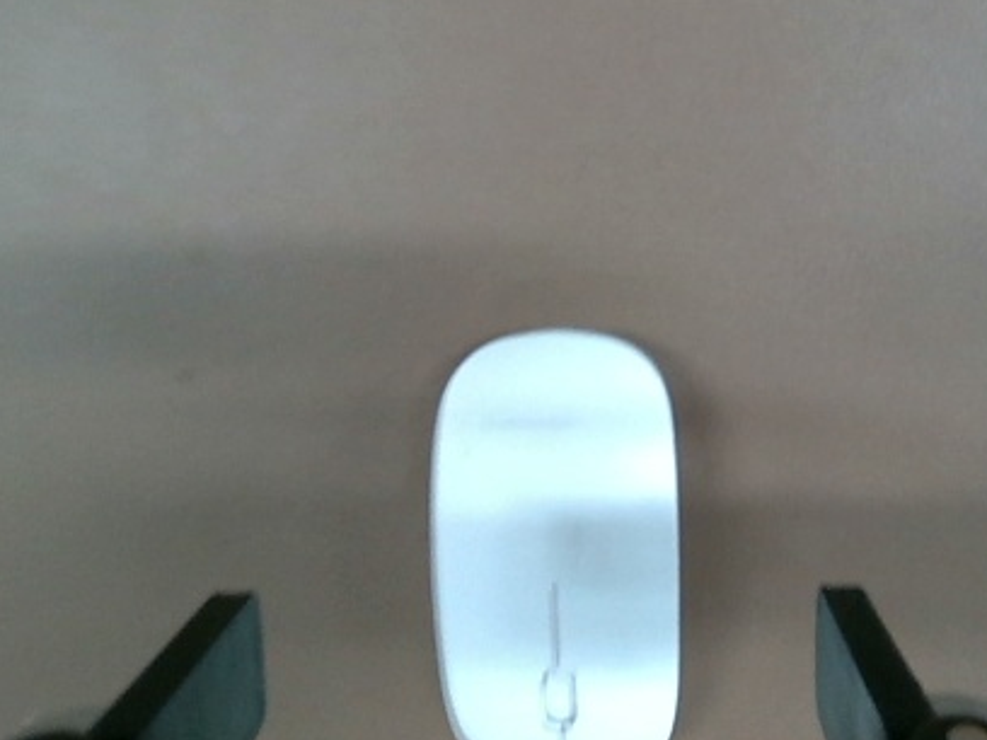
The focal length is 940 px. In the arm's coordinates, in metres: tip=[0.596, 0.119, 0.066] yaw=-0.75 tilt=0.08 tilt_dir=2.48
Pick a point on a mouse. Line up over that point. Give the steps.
Mouse: pixel (555, 506)
Spot straight below the gripper: (583, 481)
Gap right in the image: about -0.007 m
Gap up in the image: about -0.006 m
Image right, in the arm's axes = (cos(yaw), sin(yaw)) = (cos(-0.75), sin(-0.75)) = (0.732, -0.682)
Image up, in the arm's axes = (-sin(yaw), cos(yaw)) = (0.682, 0.732)
Move = gap right * image right + gap up * image up = -0.007 * (0.732, -0.682) + (-0.006) * (0.682, 0.732) = (-0.009, 0.000) m
Goal = tip + move = (0.596, 0.119) + (-0.009, 0.000) = (0.587, 0.119) m
Length of the move = sqrt((-0.009)^2 + 0.000^2) = 0.009 m
Already lined up (within 0.02 m)? 0.009 < 0.02, so yes
